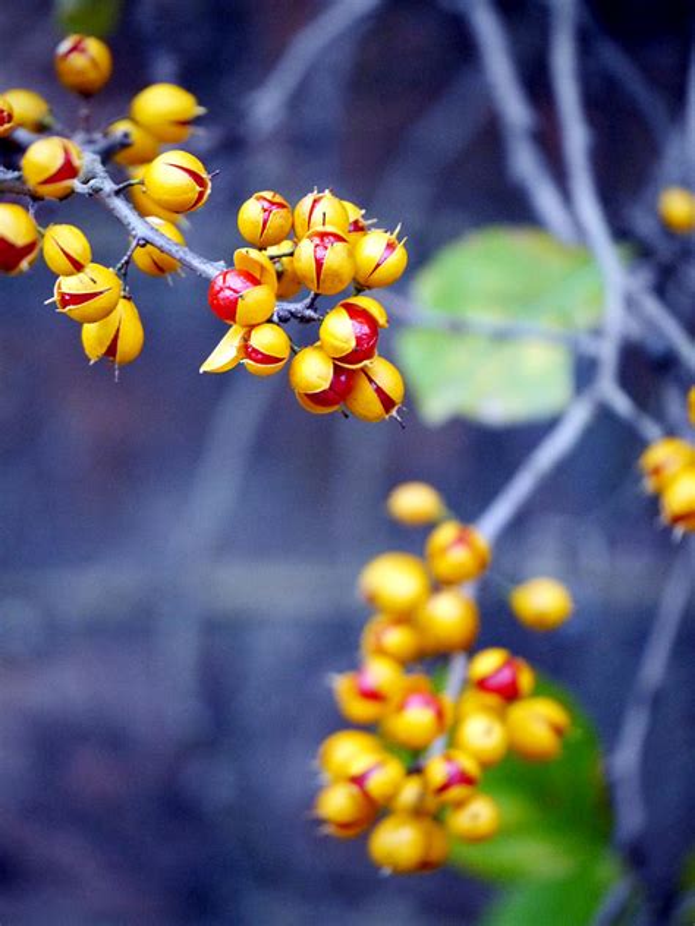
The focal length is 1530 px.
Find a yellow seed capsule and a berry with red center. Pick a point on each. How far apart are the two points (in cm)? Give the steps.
Yellow seed capsule: at (166, 112), depth ≈ 18.3 cm
Berry with red center: at (368, 690), depth ≈ 20.4 cm
Gap in the image plane ≈ 7.6 cm
Depth gap = 20.4 − 18.3 = 2.1 cm
Straight-line distance = √(gap in the image plane² + depth gap²) = √(7.6² + 2.1²) = 7.9 cm
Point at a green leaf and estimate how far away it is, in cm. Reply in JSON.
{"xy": [503, 299], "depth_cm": 25.8}
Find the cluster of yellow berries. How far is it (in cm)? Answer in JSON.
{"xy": [425, 717], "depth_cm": 19.7}
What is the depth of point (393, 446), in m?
0.315
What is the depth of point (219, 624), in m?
0.318
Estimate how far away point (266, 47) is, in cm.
28.6
